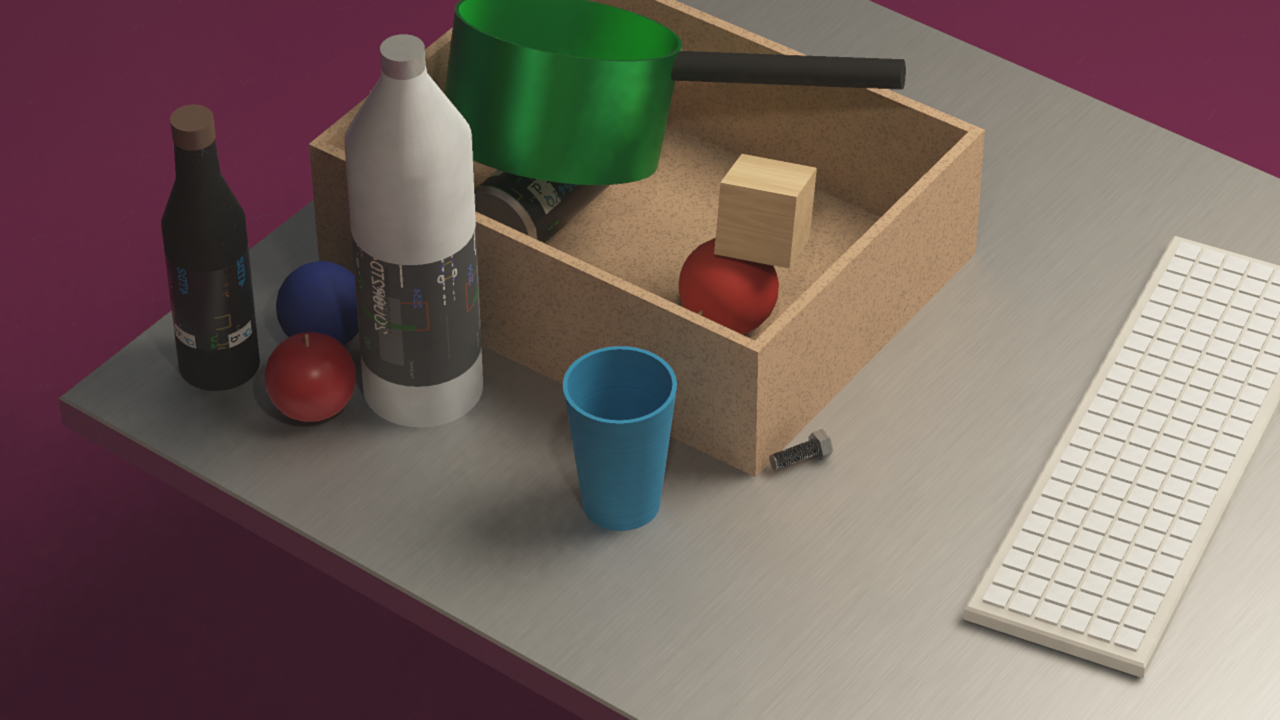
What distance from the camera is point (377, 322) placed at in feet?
8.52

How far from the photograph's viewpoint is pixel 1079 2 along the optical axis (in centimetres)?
404.9

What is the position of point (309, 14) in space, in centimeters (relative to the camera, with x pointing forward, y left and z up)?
(404.0, 36.5, 38.1)

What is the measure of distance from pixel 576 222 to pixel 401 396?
25.7 cm

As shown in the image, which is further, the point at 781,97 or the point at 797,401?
the point at 781,97

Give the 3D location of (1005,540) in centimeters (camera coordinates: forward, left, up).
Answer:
(254.3, -25.4, -12.5)

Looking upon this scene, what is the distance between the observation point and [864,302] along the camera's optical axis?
8.697ft

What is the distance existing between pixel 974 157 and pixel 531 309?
35.1 cm

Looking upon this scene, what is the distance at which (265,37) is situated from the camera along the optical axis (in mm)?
4010

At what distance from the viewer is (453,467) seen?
8.598ft

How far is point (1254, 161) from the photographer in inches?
151.22

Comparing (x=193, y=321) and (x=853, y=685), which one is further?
(x=193, y=321)

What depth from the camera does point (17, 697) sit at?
328.8cm

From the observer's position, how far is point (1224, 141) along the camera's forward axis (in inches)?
152.21

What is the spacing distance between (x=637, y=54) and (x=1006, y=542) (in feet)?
1.61

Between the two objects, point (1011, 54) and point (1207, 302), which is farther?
point (1011, 54)

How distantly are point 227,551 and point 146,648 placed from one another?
139 mm
